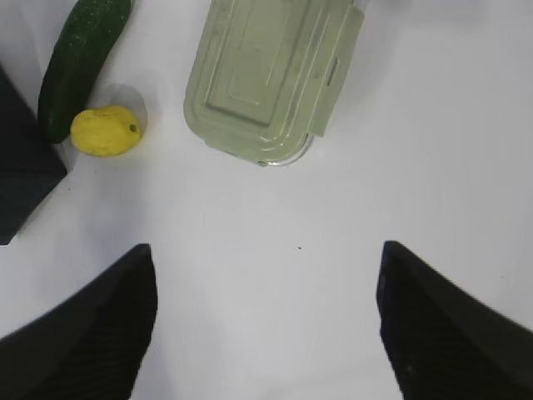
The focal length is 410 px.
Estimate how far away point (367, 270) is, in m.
0.30
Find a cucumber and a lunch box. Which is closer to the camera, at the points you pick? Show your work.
Cucumber: pixel (82, 61), depth ≈ 38.0 cm
Lunch box: pixel (271, 76), depth ≈ 26.9 cm
Depths: 26.9 < 38.0
Closer to the camera: lunch box
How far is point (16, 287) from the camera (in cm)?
46.9
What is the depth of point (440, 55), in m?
0.28
